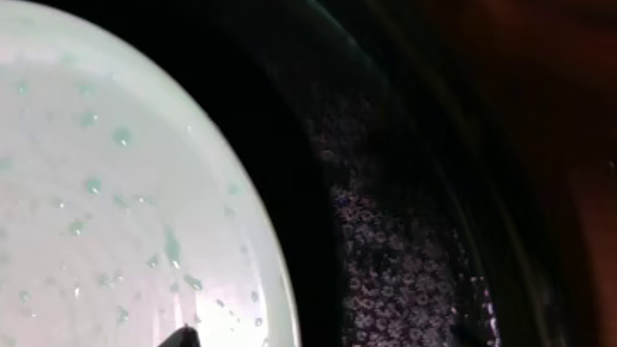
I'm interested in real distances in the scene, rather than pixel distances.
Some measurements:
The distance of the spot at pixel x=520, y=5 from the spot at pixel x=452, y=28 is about 0.017m.
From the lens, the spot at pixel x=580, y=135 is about 0.136m away.
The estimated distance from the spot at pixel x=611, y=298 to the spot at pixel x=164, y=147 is 0.122m.
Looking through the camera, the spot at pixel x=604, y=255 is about 0.136m away.
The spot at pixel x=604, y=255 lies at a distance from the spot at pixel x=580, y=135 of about 0.030m.
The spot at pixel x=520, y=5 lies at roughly 0.137m from the camera.
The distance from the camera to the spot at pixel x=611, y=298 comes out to 0.137m.
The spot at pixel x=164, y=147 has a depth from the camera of 0.152m.
